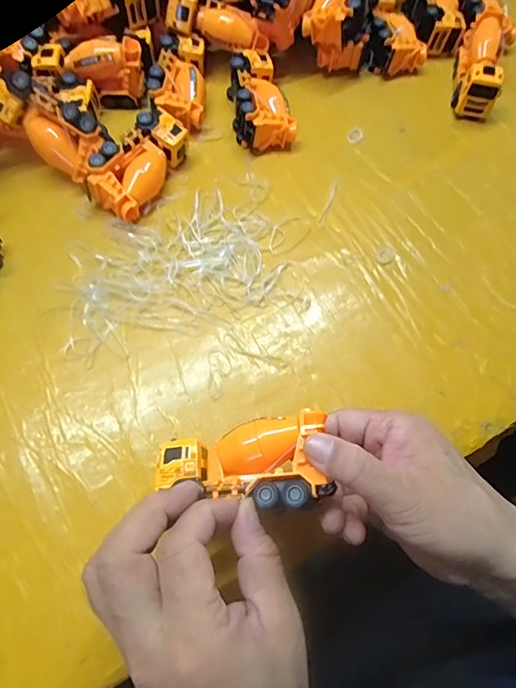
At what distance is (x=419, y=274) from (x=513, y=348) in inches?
3.85

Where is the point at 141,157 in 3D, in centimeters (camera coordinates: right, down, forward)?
(-10.4, -16.7, 41.5)

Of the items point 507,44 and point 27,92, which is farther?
point 507,44

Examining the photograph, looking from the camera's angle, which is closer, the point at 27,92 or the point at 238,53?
the point at 27,92

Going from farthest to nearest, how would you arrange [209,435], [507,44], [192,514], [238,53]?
[507,44]
[238,53]
[209,435]
[192,514]

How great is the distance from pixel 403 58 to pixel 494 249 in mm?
243

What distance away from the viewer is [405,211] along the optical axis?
0.44 metres

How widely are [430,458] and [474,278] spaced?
0.21 m

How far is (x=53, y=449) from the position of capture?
1.101 feet

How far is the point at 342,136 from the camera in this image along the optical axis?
1.555ft

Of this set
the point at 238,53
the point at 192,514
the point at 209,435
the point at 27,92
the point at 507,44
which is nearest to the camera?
the point at 192,514

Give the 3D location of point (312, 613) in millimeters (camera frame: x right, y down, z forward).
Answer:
(44, 216, 373)

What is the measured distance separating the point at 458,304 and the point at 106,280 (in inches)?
11.72

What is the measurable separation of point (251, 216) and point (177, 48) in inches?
8.16

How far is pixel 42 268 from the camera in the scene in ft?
1.30

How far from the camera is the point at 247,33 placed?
1.542 ft

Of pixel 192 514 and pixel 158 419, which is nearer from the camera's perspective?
pixel 192 514

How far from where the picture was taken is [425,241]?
422mm

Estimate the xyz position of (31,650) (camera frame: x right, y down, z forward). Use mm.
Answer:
(-138, 187, 283)

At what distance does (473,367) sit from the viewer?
37.2 centimetres

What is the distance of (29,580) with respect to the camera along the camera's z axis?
300 millimetres

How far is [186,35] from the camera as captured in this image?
0.47 metres

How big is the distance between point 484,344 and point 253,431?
220mm
